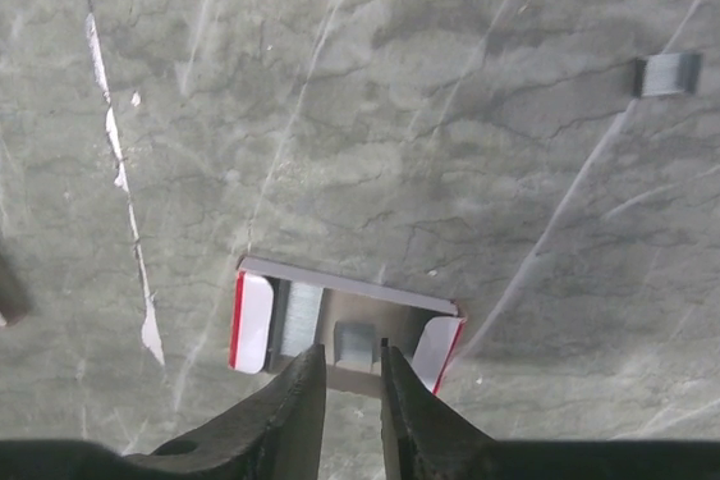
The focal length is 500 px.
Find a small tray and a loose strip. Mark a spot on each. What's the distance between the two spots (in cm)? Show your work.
Small tray: pixel (256, 324), depth ~ 15.6 cm
Loose strip: pixel (668, 74), depth ~ 12.1 cm
Gap across the image ~ 12.5 cm
Depth gap = 15.6 - 12.1 = 3.5 cm
Straight-line distance = sqrt(gap across the image**2 + depth gap**2) = sqrt(12.5**2 + 3.5**2) = 13.0 cm
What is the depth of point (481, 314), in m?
0.16
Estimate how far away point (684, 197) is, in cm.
13.5
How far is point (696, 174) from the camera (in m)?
0.13
